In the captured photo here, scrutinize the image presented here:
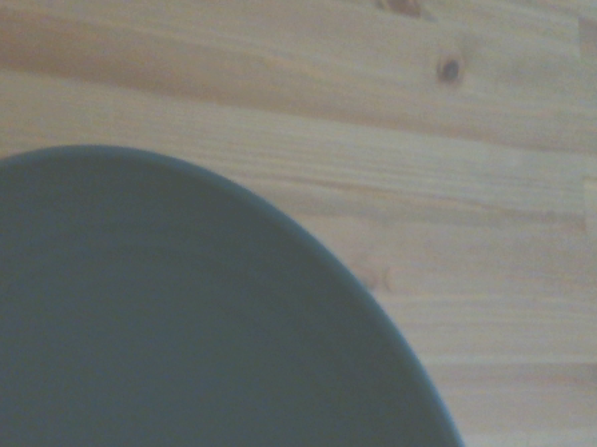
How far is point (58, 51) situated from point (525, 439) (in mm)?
363

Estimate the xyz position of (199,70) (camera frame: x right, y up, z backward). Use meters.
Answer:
(-0.055, 0.085, -0.454)

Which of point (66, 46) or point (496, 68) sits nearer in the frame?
point (66, 46)

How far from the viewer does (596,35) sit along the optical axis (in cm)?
61.4

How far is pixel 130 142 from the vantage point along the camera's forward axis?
430mm

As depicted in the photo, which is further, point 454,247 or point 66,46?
point 454,247

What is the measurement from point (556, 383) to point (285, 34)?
28.8 cm

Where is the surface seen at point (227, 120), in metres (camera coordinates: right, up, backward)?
(-0.040, 0.058, -0.458)

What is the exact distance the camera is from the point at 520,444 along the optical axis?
1.678 ft

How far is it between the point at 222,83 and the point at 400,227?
0.451 ft

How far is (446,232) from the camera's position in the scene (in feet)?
1.68

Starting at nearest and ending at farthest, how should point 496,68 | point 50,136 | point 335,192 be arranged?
point 50,136, point 335,192, point 496,68

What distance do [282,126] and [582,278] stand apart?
248 millimetres

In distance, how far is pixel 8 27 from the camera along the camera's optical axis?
410mm

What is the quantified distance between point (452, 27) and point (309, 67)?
0.12 metres

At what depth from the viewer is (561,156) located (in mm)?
575

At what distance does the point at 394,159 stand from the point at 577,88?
180 millimetres

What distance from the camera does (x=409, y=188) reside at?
505mm

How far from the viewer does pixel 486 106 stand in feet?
1.80

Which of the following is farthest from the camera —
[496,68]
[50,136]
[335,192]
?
[496,68]

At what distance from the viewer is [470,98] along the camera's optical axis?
542 mm

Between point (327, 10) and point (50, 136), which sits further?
point (327, 10)

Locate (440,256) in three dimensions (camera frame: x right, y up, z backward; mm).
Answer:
(89, -21, -506)
